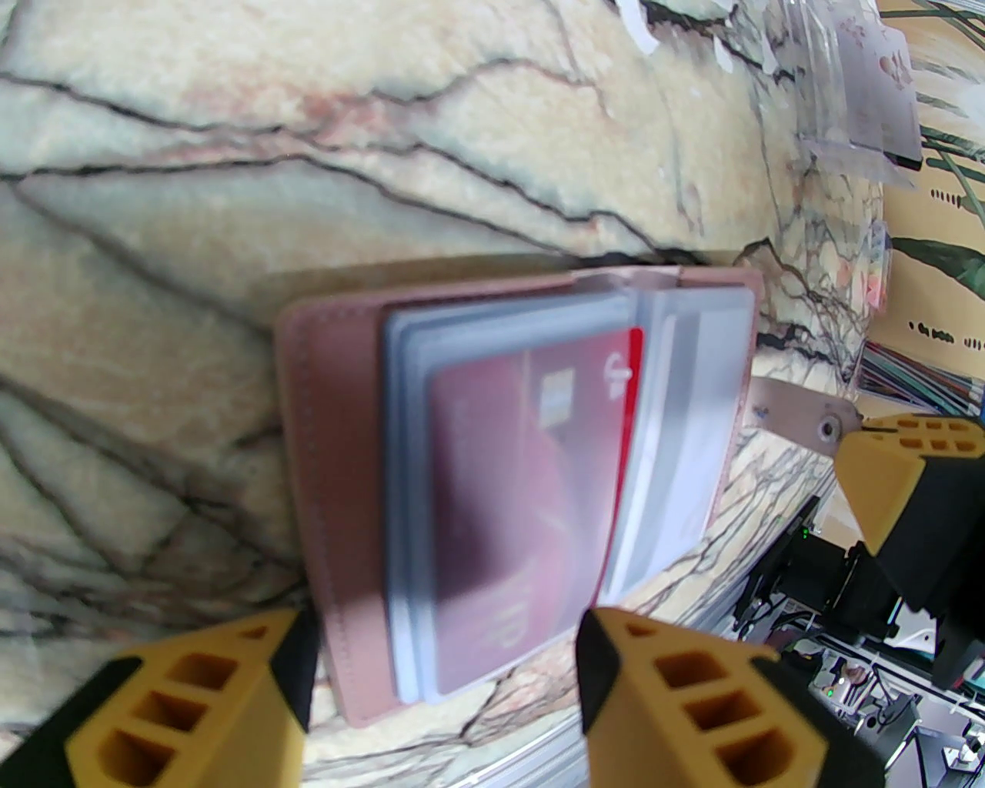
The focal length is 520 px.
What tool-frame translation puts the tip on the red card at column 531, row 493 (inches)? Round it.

1 inch right, then 1 inch up, then 1 inch forward

